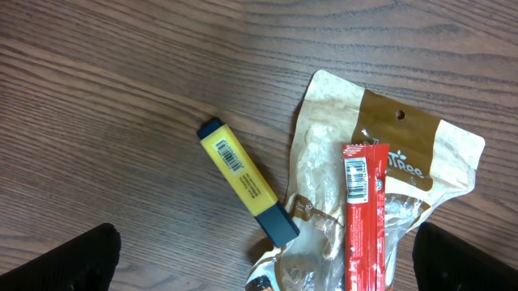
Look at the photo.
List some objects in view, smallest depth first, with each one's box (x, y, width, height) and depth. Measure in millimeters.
- red snack packet: [343, 144, 46, 147], 186 mm
- clear plastic pouch: [245, 70, 240, 221], 206 mm

